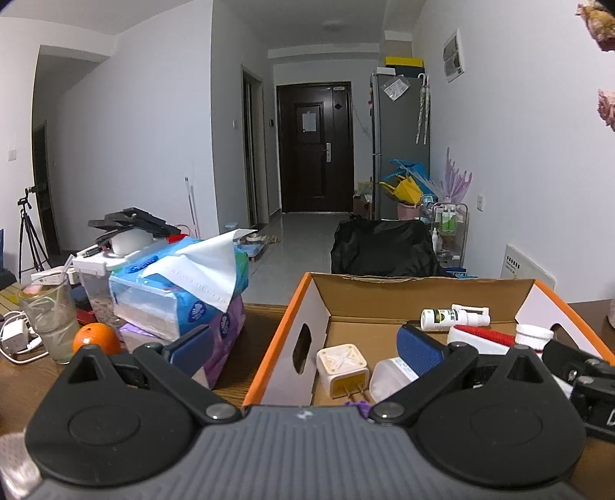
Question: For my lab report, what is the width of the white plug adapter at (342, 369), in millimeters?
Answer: 47

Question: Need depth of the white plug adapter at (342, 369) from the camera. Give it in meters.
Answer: 0.247

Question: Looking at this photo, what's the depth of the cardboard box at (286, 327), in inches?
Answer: 10.1

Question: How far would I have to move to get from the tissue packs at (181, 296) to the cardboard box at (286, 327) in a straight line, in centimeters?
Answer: 9.9

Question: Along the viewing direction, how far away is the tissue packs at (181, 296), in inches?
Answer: 9.2

